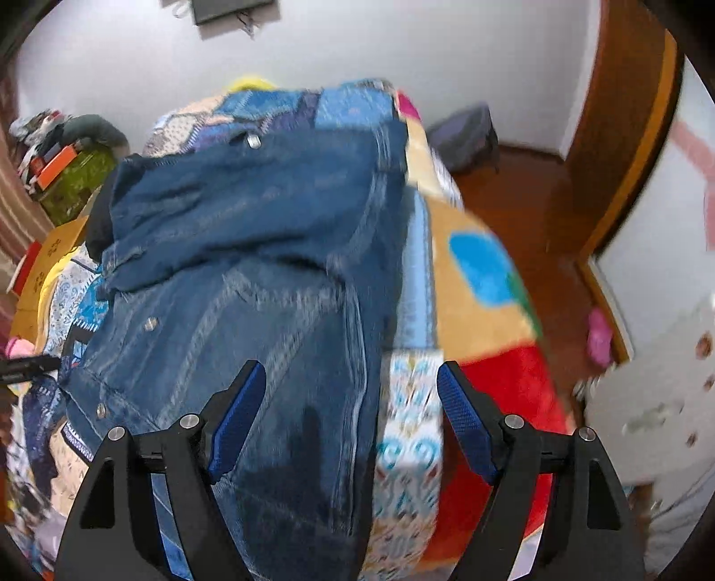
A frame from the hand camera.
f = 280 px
- Is a denim jacket in the frame?
- yep
- Give the pixel coordinates of a grey backpack.
- x=464, y=133
- Order the spot at pixel x=254, y=488 and the spot at pixel x=127, y=203 by distance to the camera: which is closest?
- the spot at pixel x=254, y=488
- What's the depth to the wooden floor?
- 43.5 inches
